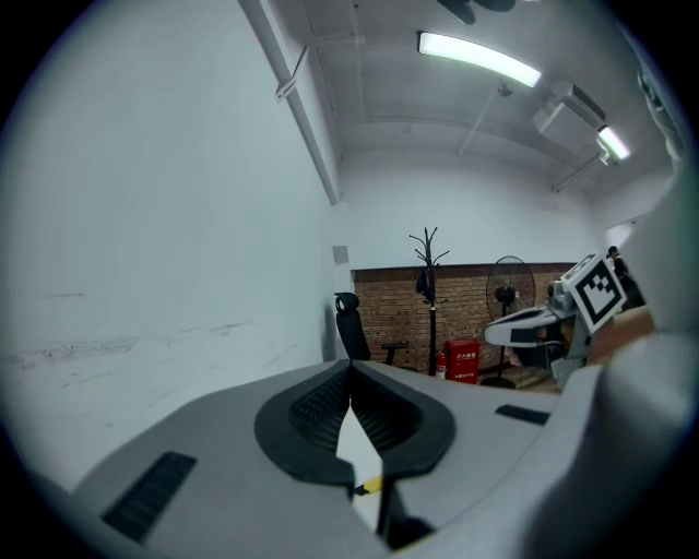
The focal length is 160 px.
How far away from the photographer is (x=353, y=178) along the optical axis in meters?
2.025

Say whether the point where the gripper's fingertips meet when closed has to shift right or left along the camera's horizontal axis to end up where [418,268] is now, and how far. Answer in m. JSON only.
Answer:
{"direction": "right", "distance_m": 0.822}

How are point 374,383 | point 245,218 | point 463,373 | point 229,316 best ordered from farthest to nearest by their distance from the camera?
point 463,373, point 245,218, point 229,316, point 374,383

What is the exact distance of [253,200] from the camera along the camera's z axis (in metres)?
0.475

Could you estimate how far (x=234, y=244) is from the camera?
0.395 metres

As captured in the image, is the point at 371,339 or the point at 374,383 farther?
the point at 371,339

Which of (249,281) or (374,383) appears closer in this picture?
(374,383)

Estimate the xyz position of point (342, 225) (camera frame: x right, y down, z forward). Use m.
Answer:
(-0.079, -0.604, 1.774)

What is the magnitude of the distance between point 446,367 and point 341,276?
165.4 centimetres

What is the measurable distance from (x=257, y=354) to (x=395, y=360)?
1842 mm

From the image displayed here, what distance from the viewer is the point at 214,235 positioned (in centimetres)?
32.6

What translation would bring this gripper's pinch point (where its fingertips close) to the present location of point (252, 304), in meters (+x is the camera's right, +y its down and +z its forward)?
(-0.306, 0.022, 0.355)

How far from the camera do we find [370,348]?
76.31 inches

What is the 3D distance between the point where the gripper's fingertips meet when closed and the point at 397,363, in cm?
210.6

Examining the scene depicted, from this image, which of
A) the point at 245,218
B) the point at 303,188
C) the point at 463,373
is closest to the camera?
the point at 245,218

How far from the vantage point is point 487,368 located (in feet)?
5.582

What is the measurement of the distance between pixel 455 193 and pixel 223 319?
2.622 metres

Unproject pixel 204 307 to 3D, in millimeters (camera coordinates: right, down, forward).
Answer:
(-319, 61, 293)

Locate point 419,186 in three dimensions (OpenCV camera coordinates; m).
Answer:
(0.928, -1.239, 1.911)

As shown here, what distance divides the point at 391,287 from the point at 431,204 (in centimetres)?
118.6

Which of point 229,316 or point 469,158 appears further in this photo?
point 469,158

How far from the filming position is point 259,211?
1.669 ft

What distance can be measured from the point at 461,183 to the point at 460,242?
0.916 meters

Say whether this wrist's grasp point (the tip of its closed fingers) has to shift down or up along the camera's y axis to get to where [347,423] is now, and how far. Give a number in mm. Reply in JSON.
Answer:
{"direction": "down", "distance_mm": 362}

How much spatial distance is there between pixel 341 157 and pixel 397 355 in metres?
2.783

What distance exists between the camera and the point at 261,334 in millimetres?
489

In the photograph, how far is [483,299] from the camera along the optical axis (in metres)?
1.824
